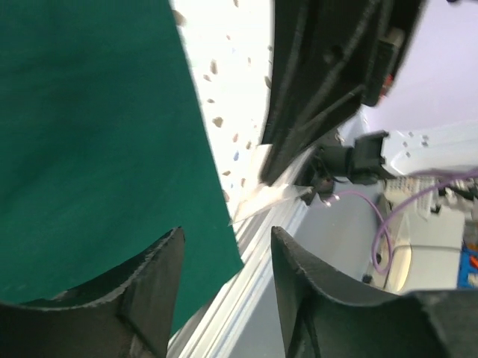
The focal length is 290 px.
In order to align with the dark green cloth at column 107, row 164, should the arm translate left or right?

left

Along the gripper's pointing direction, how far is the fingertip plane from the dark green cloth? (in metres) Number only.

0.112

